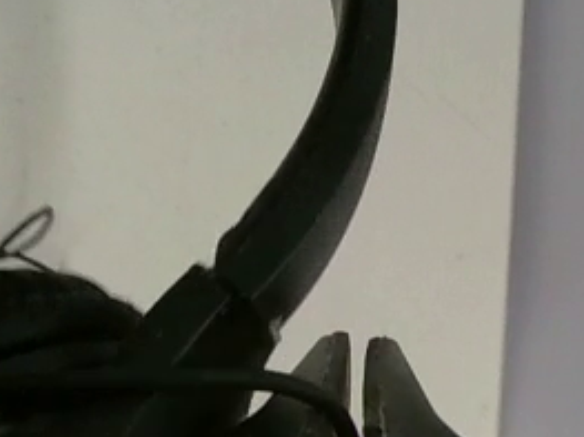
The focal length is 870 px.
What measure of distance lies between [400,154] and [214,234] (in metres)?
0.161

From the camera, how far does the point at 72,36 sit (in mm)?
428

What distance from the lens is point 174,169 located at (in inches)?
18.54

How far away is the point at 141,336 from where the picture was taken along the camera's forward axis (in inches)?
4.11

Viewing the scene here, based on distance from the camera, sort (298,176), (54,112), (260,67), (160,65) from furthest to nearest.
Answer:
(260,67) → (160,65) → (54,112) → (298,176)

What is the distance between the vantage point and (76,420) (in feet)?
0.325

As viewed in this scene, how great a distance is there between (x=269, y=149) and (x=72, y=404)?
1.370 feet

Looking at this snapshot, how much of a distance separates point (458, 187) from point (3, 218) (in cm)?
34.0

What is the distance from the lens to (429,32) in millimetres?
600

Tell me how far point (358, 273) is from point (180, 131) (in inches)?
6.45

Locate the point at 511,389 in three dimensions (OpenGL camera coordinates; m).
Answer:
(0.184, -0.143, -0.706)

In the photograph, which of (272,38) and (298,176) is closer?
(298,176)

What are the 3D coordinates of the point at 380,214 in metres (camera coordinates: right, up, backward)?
(0.060, 0.003, -0.580)

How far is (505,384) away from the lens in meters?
0.706

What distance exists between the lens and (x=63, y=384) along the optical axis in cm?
9.9

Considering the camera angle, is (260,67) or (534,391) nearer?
(260,67)

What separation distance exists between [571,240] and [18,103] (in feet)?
1.411

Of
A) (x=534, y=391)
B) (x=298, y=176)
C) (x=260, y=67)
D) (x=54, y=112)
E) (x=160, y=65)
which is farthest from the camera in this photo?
(x=534, y=391)

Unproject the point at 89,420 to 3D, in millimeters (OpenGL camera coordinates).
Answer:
(-22, -23, -99)

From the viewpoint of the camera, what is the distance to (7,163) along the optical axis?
0.411 meters

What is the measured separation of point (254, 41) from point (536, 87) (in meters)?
0.287

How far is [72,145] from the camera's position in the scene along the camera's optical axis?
43.2 cm

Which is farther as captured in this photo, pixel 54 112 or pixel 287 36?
pixel 287 36
